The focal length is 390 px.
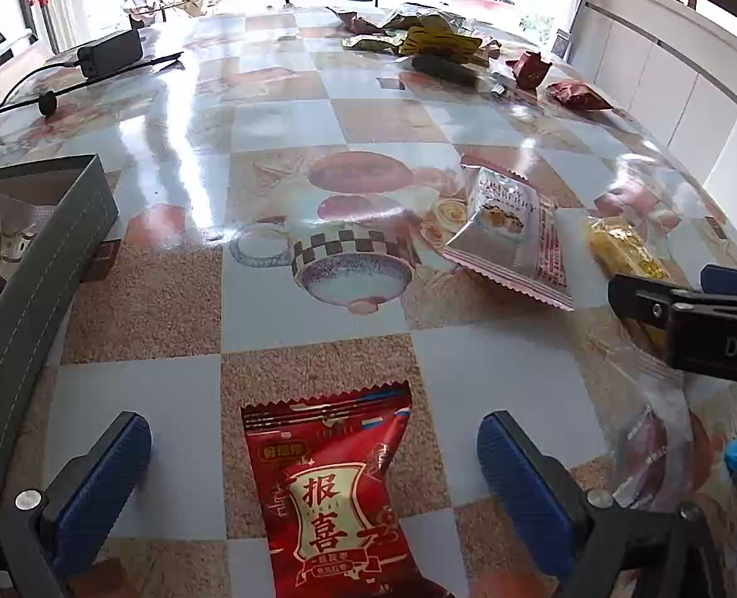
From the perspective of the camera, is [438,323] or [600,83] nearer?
[438,323]

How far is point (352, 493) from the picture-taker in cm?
8.6

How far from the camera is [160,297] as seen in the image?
5.18 inches

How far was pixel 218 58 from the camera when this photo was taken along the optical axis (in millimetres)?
297

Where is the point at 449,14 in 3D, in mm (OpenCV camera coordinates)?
(120, -371, 402)

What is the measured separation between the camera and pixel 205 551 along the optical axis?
0.273 feet

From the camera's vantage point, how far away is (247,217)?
16.2 centimetres

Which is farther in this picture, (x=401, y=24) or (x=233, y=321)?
(x=401, y=24)

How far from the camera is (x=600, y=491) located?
0.068 meters

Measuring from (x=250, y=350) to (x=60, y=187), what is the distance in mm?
130

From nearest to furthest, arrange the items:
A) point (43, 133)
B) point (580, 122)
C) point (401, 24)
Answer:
1. point (43, 133)
2. point (580, 122)
3. point (401, 24)

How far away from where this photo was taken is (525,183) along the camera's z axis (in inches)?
7.00

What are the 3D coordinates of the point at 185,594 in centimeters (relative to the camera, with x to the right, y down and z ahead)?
(-4.6, 8.1, 7.4)

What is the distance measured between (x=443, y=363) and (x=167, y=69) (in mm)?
352

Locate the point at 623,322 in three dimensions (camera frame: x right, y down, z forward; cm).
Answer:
(11.9, 1.0, 15.2)

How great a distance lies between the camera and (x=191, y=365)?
117 mm

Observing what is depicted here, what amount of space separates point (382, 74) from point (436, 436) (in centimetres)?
28.6

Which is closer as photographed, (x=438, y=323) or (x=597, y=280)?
(x=438, y=323)

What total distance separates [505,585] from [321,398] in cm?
8.1

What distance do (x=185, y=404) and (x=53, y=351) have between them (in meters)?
0.063

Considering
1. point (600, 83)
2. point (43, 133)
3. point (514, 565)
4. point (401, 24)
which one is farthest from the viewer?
point (600, 83)

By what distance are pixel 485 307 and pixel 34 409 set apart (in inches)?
6.84

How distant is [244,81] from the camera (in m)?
0.260
